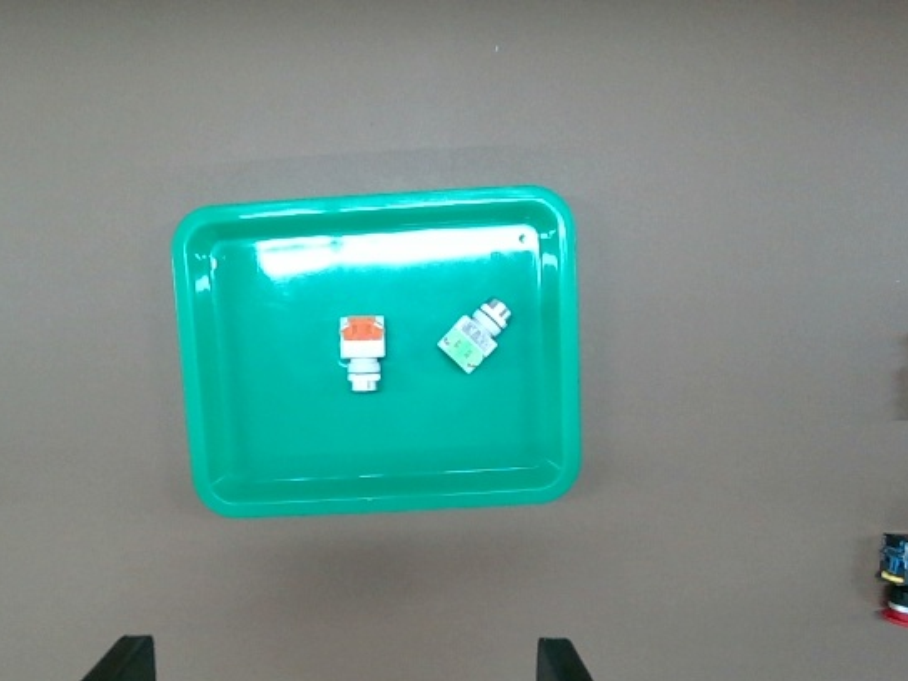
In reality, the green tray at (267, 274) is 33.0 centimeters wide.
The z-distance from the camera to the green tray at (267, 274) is 56.3 centimeters.
